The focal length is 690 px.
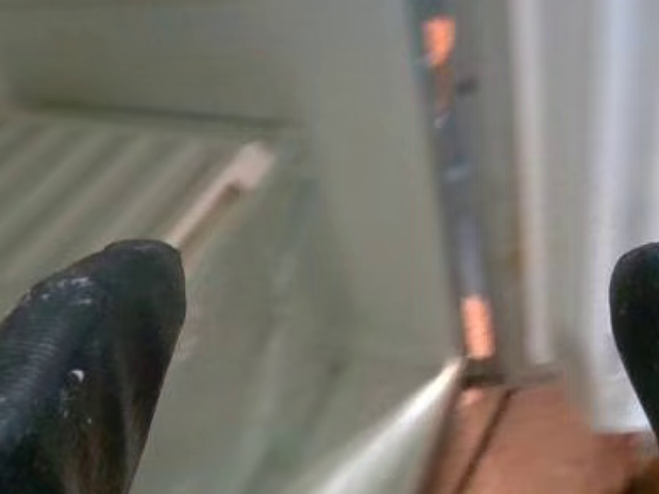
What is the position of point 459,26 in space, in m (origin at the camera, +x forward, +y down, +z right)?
(0.336, -0.109, 0.064)

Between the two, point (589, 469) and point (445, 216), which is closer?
point (445, 216)

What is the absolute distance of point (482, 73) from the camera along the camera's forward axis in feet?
1.14

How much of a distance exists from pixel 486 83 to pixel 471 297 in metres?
0.19

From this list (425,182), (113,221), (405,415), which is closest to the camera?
(113,221)

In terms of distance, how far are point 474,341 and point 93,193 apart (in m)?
0.30

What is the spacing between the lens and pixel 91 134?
0.43 m

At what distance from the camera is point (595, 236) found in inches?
12.61

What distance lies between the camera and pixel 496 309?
48.4cm

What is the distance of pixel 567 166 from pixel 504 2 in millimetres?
80

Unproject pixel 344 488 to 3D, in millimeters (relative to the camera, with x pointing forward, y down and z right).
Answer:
(494, 172, 11)

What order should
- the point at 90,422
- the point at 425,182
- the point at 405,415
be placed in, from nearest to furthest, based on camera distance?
the point at 90,422 < the point at 425,182 < the point at 405,415

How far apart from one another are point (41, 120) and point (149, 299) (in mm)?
416

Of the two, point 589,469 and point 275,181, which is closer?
point 275,181

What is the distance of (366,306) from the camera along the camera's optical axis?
52.9cm

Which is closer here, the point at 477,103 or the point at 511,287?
the point at 477,103

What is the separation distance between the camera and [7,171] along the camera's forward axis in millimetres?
416

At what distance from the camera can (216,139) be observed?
398mm

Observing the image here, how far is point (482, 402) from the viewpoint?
57.8 cm

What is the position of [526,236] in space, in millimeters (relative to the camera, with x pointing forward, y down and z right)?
(404, -6, 116)

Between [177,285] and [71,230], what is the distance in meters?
0.28

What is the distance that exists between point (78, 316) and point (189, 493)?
362 millimetres

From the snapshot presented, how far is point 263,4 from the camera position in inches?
14.56
